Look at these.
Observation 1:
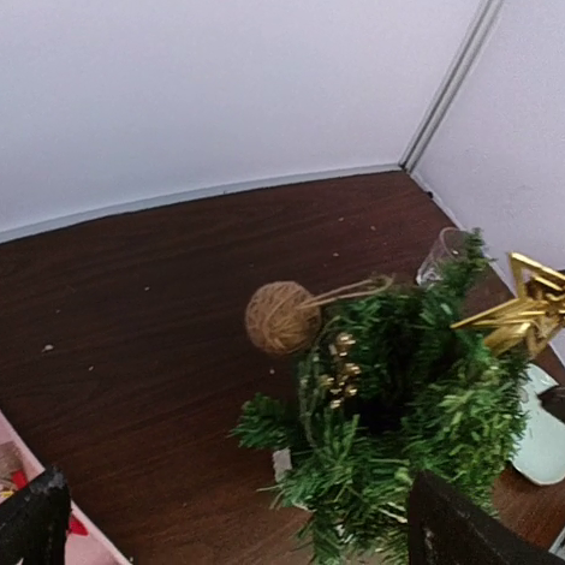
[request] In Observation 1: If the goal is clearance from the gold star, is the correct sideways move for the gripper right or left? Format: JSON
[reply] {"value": "left"}
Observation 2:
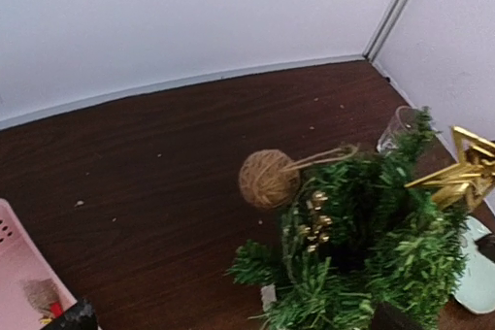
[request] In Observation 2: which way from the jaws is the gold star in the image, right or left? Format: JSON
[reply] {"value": "right"}
